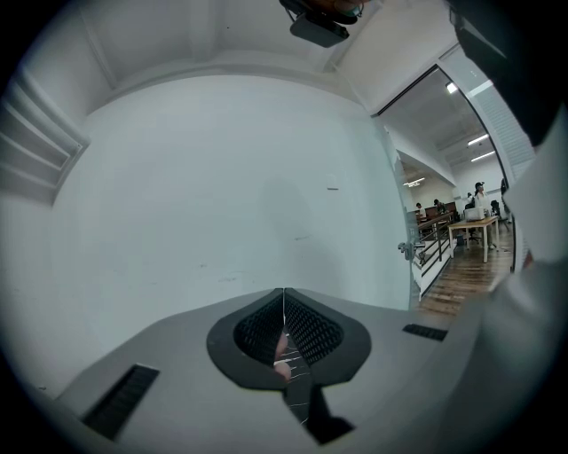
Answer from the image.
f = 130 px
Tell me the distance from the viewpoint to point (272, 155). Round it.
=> 69 centimeters.
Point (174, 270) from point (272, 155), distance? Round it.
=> 77 centimeters.
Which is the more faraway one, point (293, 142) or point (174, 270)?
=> Point (293, 142).
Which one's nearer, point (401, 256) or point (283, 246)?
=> Point (283, 246).
